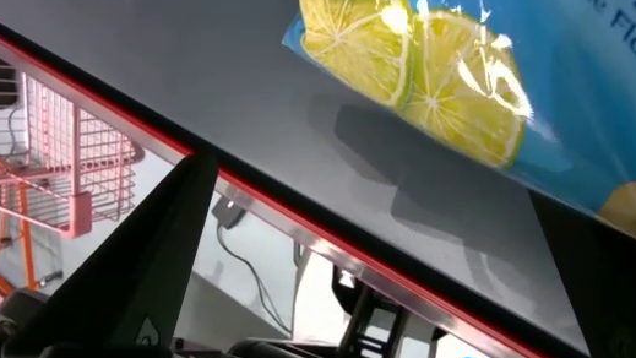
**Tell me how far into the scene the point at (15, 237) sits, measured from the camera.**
~2.035 m

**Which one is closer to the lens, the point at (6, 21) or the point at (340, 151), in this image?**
the point at (340, 151)

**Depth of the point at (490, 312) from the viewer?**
~0.145 m

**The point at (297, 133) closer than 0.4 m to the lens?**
yes

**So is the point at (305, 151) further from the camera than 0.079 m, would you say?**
yes

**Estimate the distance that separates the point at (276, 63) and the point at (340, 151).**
~0.045 m

